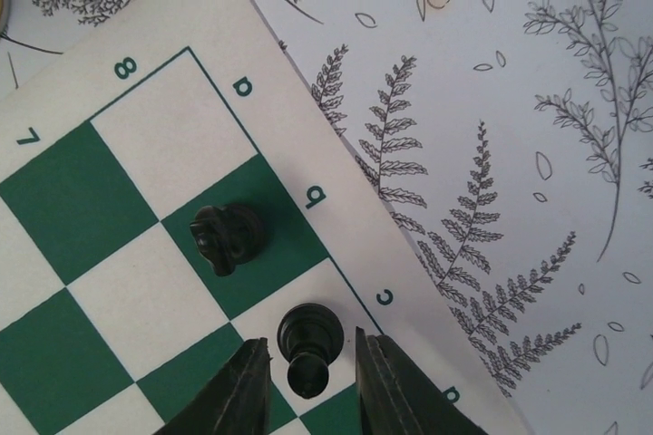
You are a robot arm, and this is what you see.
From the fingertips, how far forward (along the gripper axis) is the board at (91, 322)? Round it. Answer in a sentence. Ignoring sideways offset, the board is ahead of the fingertips along the gripper's axis by 2 centimetres.
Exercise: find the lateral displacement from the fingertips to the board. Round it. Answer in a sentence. The side-to-side move that centers the gripper on the board is 7 centimetres to the left.
